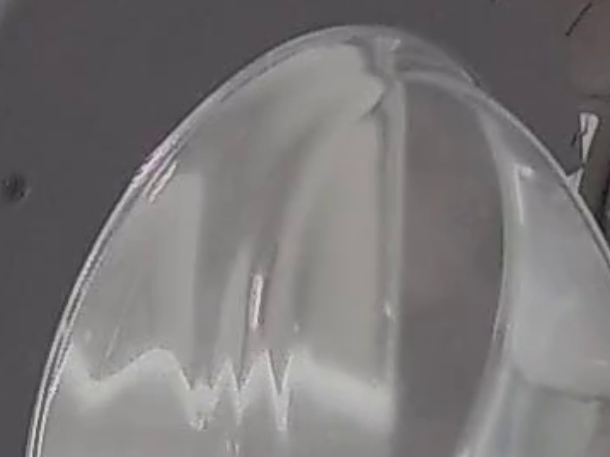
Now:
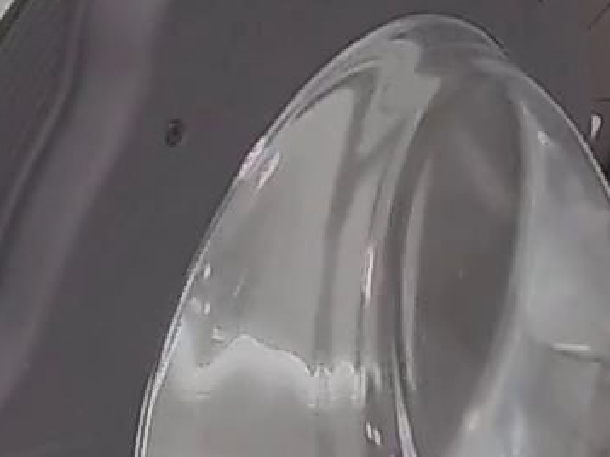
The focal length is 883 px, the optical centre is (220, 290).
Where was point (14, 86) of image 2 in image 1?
out of view
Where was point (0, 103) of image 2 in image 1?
out of view
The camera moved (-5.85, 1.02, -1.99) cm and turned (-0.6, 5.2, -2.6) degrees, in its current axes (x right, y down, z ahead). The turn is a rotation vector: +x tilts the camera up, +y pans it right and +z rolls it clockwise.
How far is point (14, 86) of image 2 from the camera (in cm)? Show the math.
Same point in image 1: out of view, so can't triangulate
Estimated depth ≈ 22.1 cm
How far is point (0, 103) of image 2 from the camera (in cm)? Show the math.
Same point in image 1: out of view, so can't triangulate
Estimated depth ≈ 22.0 cm
